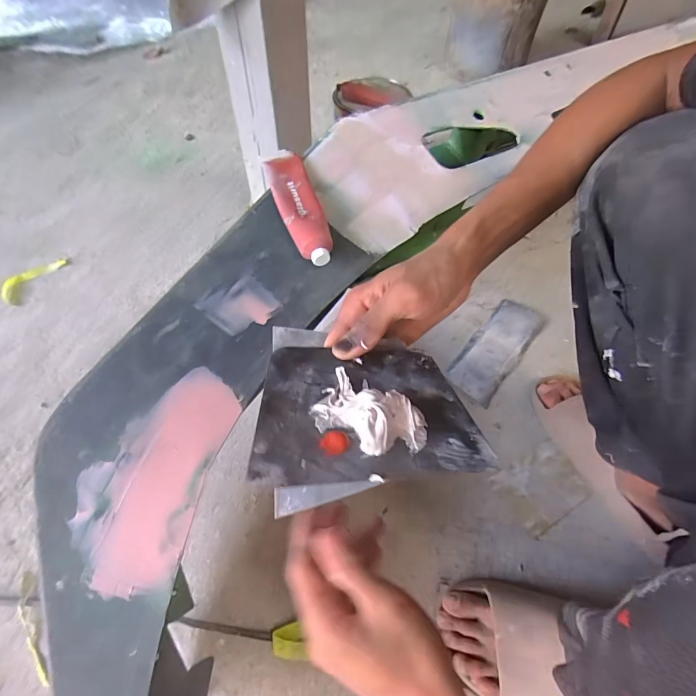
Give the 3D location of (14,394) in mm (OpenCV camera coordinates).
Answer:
(-573, 80, 668)

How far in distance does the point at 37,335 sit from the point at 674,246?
958 millimetres

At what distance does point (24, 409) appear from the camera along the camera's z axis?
648 mm

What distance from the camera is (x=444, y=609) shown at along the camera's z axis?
18.69 inches

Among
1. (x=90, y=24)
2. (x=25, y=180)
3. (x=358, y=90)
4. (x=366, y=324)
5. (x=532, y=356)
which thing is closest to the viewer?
(x=366, y=324)

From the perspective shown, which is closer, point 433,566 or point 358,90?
point 433,566

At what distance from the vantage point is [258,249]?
0.43 m

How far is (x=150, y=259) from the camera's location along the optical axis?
860mm

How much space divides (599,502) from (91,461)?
0.64m

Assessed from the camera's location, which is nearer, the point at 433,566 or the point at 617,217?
the point at 617,217

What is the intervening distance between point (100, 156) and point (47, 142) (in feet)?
0.85

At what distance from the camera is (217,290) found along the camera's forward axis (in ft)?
1.33

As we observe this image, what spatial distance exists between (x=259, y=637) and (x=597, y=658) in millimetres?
459

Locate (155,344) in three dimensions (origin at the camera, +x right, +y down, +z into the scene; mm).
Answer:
(-186, -3, 376)

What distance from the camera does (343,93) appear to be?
2.595 feet

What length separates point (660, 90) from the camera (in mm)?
297

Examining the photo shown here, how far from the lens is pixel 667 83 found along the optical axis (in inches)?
11.77

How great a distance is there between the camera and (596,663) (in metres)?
0.14

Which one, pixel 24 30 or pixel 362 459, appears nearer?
pixel 362 459

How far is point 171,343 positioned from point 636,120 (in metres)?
0.44

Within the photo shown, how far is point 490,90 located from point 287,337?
0.56 m

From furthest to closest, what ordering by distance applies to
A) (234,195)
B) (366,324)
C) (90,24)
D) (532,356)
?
(90,24), (234,195), (532,356), (366,324)

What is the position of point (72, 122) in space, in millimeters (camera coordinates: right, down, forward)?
(-966, -790, 1368)
